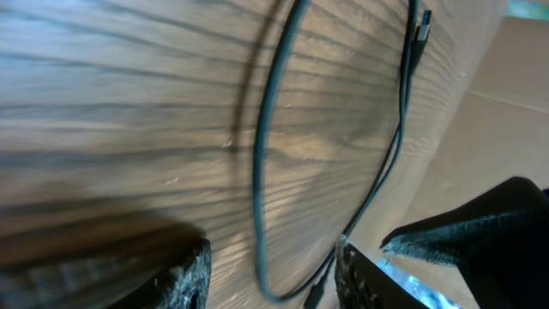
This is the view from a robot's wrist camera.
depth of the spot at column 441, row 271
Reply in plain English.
The camera sees the spot at column 441, row 271 at a depth of 35.2 inches.

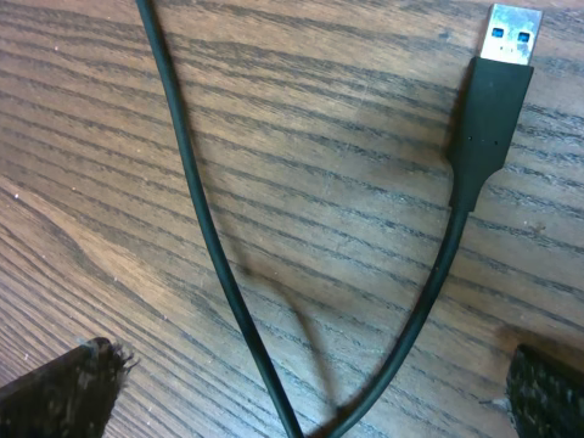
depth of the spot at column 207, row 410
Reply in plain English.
The camera sees the spot at column 207, row 410 at a depth of 5.4 inches.

